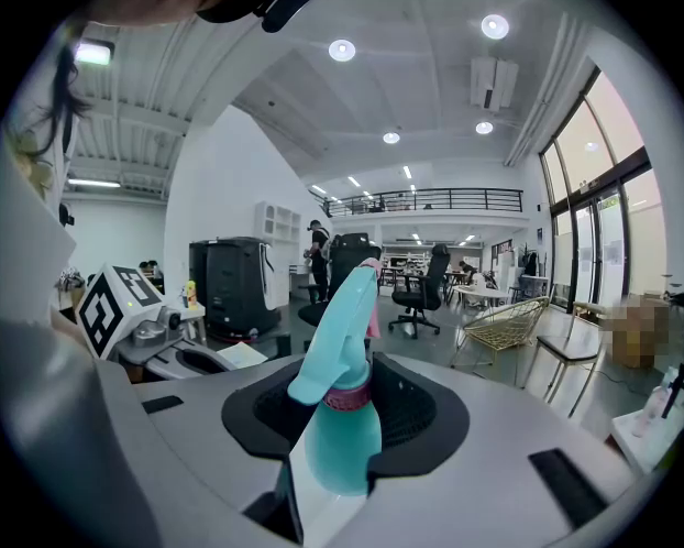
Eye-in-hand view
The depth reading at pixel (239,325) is 4.6 ft.
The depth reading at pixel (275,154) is 9.2 ft.
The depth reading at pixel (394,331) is 6.1 ft.
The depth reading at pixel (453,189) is 14.1 ft.
